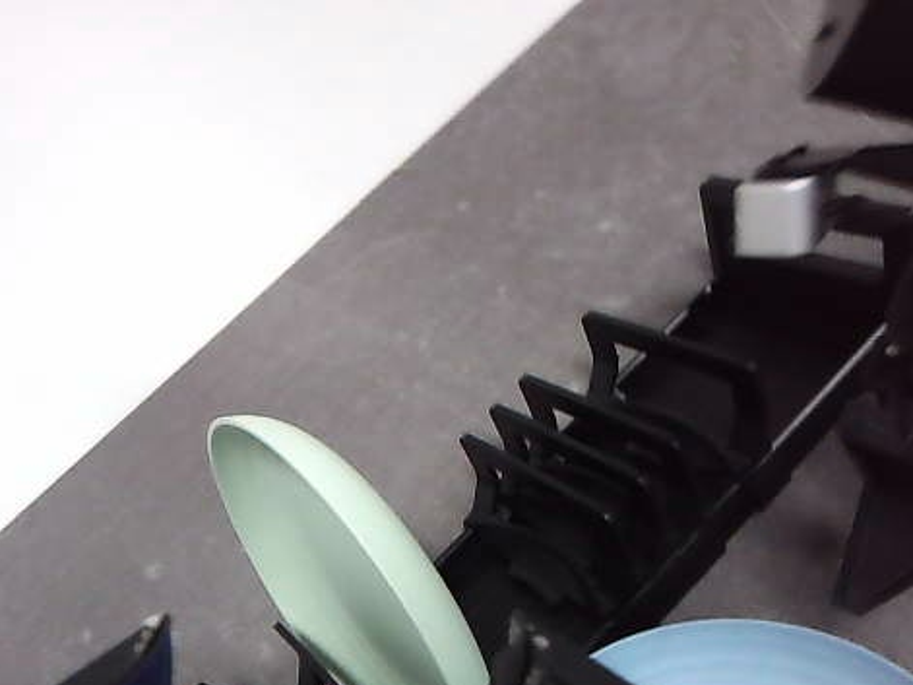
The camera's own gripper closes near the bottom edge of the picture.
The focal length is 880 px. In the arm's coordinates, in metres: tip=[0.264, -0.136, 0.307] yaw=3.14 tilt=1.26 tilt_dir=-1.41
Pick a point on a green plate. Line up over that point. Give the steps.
Green plate: at (353, 583)
Where the gripper would land: below the picture
Gap right in the picture ≈ -0.098 m
Gap up in the picture ≈ 0.218 m
Picture right, in the arm's axes = (cos(yaw), sin(yaw)) = (cos(3.14), sin(3.14)) = (-1.000, 0.002)
Picture up, in the arm's axes = (-sin(yaw), cos(yaw)) = (-0.002, -1.000)
Move = gap right · picture right + gap up · picture up = -0.098 · (-1.000, 0.002) + 0.218 · (-0.002, -1.000) = (0.098, -0.218) m
Goal = tip + move = (0.264, -0.136) + (0.098, -0.218) = (0.362, -0.354) m
Length of the move = √(0.098² + (-0.218)²) = 0.239 m
Already lined up (within 0.02 m)? 0.239 ≥ 0.02, so no
